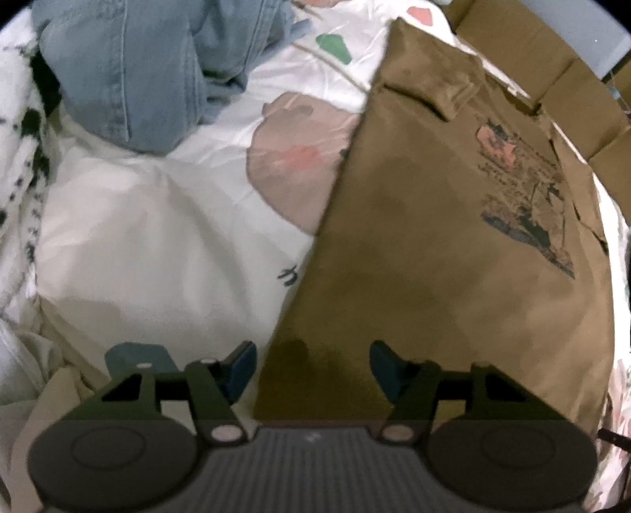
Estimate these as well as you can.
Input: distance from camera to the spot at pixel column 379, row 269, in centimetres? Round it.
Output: The spot at pixel column 379, row 269 sits about 23 cm away.
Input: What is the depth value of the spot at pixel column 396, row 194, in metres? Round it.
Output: Estimated at 0.26 m.
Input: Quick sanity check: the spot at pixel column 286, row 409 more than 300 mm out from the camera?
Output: no
